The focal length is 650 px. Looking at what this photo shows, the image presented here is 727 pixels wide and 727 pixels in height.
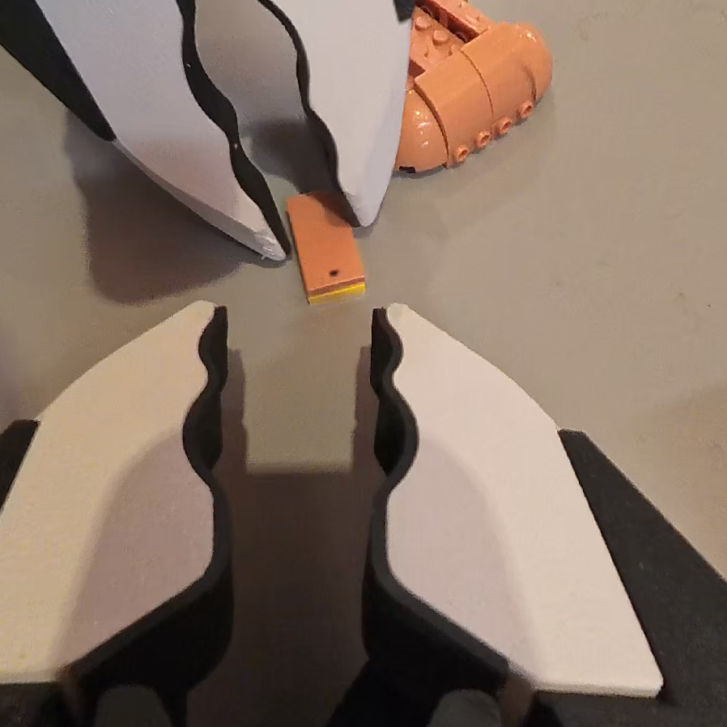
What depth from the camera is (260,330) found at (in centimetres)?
18.1

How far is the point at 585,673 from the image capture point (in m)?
0.067

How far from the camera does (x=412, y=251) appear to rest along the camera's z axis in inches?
7.38

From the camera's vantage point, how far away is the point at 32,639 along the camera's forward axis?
6.3 centimetres

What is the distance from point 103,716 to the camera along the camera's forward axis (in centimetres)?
5.7

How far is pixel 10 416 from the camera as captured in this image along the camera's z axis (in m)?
0.176
